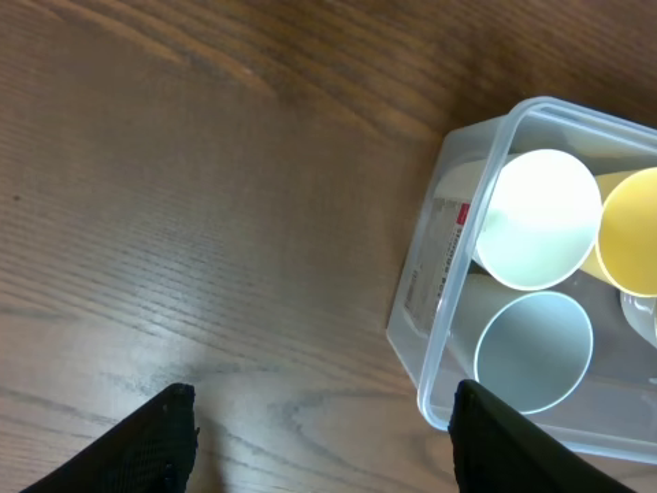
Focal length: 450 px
I'd like the distance from the camera to the container near x=448, y=275. Measure in millimeters. Return JSON.
Answer:
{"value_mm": 236}
The spot at pixel x=382, y=155: less than 700 mm from camera? Return JSON.
Answer:
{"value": true}
